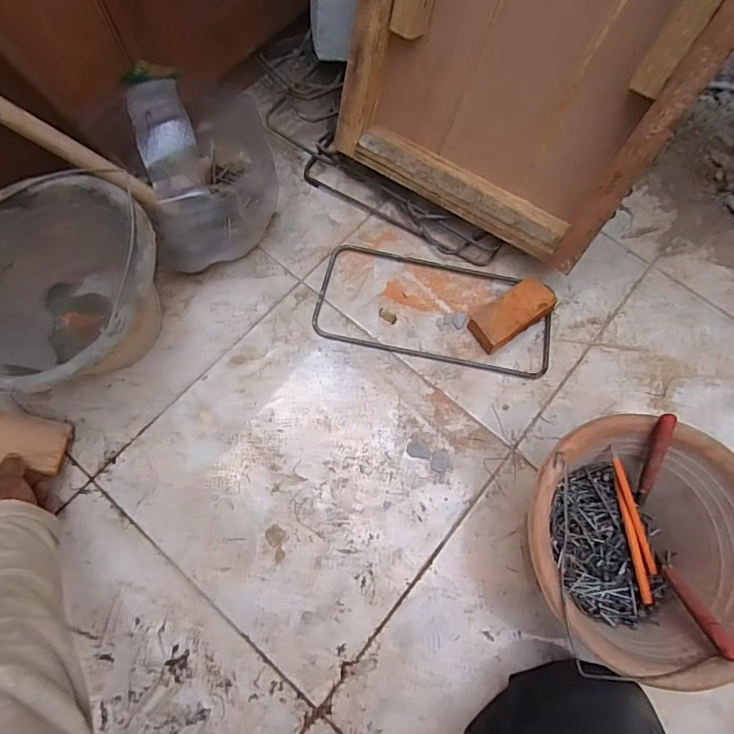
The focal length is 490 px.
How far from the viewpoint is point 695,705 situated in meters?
0.588

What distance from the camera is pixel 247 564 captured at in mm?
612

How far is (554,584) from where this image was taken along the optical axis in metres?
0.469

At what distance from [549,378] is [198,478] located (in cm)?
51.0

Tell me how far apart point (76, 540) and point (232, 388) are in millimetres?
264

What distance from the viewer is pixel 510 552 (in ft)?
2.074

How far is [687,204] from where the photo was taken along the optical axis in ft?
2.703

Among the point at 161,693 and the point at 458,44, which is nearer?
the point at 161,693

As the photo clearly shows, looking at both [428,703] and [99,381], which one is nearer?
[428,703]

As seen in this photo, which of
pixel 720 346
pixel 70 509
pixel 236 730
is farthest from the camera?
pixel 720 346

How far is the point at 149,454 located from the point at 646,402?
2.279ft

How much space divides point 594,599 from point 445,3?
732 mm

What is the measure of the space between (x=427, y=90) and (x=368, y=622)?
0.711m

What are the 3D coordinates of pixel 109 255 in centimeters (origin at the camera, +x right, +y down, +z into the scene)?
(-36.6, -15.9, 69.6)

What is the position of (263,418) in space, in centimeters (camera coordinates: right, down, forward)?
(-14.3, 7.1, 67.7)

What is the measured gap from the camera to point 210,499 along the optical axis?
637mm

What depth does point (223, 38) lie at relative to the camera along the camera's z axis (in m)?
0.796

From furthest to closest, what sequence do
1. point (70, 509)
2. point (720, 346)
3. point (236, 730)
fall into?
1. point (720, 346)
2. point (70, 509)
3. point (236, 730)

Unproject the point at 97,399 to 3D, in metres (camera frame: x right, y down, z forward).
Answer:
(-0.368, 0.045, 0.670)

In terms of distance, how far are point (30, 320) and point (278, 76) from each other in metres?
0.585

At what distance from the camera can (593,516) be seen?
0.564 meters

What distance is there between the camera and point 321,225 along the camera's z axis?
79.1cm

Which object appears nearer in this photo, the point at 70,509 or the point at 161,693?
the point at 161,693
